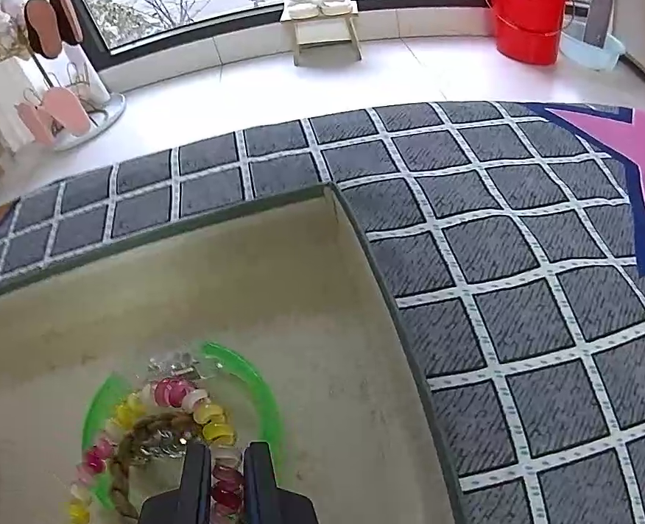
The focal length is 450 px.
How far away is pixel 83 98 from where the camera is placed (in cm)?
151.2

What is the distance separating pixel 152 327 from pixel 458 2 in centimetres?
188.6

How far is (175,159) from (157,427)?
0.195 m

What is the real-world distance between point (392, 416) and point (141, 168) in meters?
0.220

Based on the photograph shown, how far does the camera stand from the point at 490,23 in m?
1.621

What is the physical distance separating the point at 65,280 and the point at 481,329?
184 mm

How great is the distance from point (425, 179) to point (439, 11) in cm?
173.8

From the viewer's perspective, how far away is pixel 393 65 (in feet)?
4.998

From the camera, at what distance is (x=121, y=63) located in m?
1.653

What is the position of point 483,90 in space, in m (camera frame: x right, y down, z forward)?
(0.552, -0.580, 1.372)

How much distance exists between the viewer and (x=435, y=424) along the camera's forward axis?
0.122 metres

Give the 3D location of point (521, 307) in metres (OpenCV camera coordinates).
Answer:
(0.086, 0.016, 0.181)

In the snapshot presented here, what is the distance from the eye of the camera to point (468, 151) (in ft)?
0.825

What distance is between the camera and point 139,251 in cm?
18.7

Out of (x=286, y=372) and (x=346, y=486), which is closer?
(x=346, y=486)

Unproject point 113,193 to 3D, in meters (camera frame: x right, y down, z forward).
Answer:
(-0.130, -0.048, 0.266)

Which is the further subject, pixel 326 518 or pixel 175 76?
pixel 175 76

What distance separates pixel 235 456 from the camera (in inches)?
4.67

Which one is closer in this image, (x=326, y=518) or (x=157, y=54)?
(x=326, y=518)

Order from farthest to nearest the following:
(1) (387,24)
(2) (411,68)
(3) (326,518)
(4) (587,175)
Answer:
(1) (387,24)
(2) (411,68)
(4) (587,175)
(3) (326,518)

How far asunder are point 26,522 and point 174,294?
120 millimetres

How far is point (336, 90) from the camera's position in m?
1.440

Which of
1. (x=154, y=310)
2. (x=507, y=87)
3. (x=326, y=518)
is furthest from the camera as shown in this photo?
(x=507, y=87)
